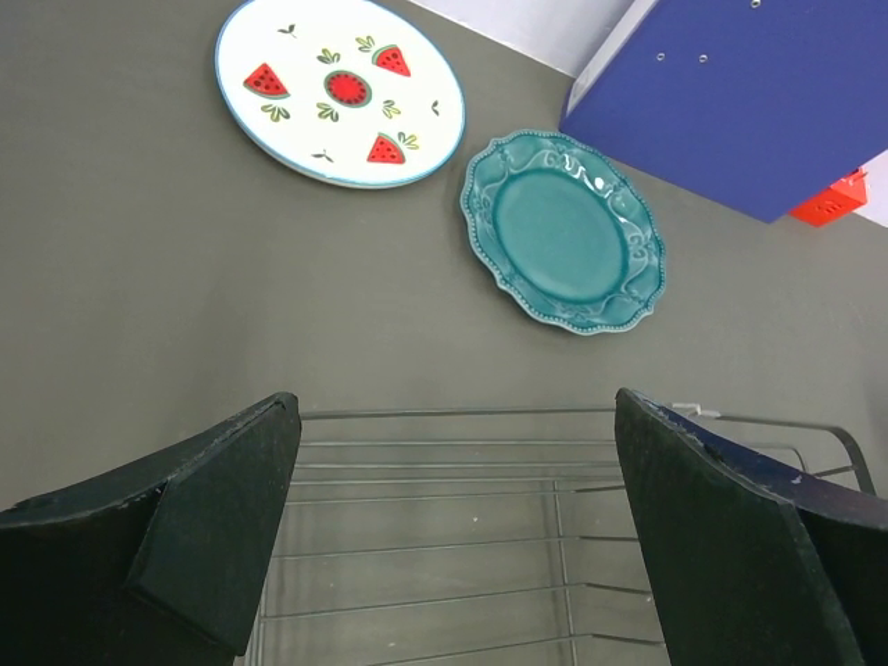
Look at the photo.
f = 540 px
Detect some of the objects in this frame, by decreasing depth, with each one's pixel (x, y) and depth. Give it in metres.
1. red plastic object: [849, 193]; 0.606 m
2. teal scalloped plate: [559, 229]; 0.490 m
3. blue box: [752, 107]; 0.487 m
4. metal wire rack: [454, 537]; 0.362 m

